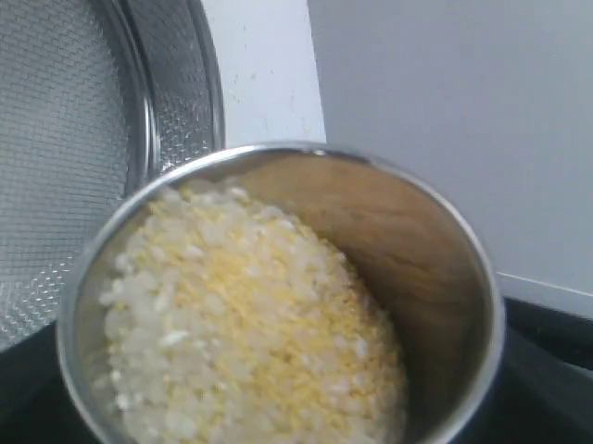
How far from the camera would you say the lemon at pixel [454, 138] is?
This photo doesn't show any lemon.

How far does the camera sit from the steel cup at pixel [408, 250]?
Approximately 9.8 centimetres.

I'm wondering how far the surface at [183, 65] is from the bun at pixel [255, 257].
I can't tell, because I don't see any bun.

